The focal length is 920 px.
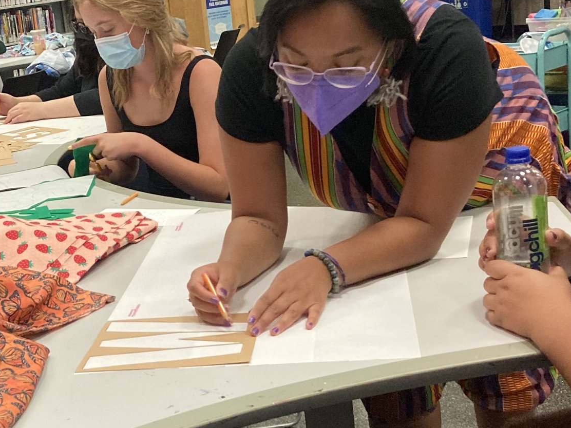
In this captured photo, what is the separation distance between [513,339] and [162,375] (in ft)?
1.50

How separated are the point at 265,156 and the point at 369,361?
0.52 metres

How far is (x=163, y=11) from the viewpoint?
2527 mm

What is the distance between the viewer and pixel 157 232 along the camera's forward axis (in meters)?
1.82

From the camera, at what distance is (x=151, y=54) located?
99.4 inches

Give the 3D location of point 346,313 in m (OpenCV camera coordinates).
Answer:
(0.09, 0.15, 1.37)

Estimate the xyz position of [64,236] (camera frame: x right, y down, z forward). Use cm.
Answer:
(-42, 4, 171)

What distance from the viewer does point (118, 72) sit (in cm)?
262

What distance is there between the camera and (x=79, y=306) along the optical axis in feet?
4.73

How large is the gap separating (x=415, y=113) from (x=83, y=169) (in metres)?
1.26

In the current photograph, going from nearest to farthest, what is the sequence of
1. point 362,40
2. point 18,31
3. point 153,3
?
1. point 362,40
2. point 153,3
3. point 18,31

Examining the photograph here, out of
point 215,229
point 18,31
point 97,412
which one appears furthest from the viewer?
point 18,31

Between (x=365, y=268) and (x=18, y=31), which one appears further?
(x=18, y=31)

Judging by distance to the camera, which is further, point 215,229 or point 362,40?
point 215,229

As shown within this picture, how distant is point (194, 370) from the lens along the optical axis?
122cm

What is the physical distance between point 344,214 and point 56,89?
2.62 m

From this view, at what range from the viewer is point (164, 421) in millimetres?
1093

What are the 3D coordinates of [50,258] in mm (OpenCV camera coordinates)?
(-429, 81, 1632)

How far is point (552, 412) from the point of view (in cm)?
148

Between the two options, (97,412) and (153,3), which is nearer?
(97,412)

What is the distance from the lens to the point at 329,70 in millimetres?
1429

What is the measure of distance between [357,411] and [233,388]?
1.70 metres

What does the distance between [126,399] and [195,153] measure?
4.73 ft
